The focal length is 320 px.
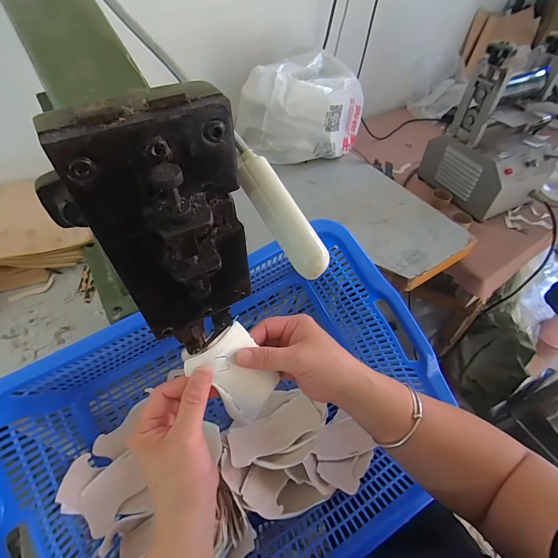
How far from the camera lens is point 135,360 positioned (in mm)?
547

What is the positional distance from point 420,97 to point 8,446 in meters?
1.239

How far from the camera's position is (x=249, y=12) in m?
0.630

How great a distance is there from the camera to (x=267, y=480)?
49.5cm

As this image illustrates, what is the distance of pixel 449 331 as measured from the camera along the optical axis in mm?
826

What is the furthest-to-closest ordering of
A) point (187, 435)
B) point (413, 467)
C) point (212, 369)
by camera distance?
point (413, 467) > point (212, 369) > point (187, 435)

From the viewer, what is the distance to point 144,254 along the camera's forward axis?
172 millimetres

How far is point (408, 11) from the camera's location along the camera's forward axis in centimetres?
90.9

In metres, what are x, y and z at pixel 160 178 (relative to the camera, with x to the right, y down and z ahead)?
(-0.049, -0.042, 0.133)

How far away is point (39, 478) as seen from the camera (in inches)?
16.52

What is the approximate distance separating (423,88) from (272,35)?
588 mm

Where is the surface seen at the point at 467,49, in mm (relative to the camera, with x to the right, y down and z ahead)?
(596, -725, 969)

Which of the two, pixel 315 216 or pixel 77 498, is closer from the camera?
pixel 77 498

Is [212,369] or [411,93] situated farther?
[411,93]

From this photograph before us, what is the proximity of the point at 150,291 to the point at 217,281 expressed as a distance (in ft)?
0.144

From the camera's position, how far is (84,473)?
459 millimetres

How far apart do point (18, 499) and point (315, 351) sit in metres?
0.387

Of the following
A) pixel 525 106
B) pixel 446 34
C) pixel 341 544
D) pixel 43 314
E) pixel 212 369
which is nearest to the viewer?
pixel 212 369

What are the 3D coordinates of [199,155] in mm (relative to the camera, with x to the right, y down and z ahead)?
(-37, -58, 150)

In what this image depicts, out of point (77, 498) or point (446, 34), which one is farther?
point (446, 34)

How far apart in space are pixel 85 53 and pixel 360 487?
58.1cm

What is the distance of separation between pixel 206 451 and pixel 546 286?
4.619 feet

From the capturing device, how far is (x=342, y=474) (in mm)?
502
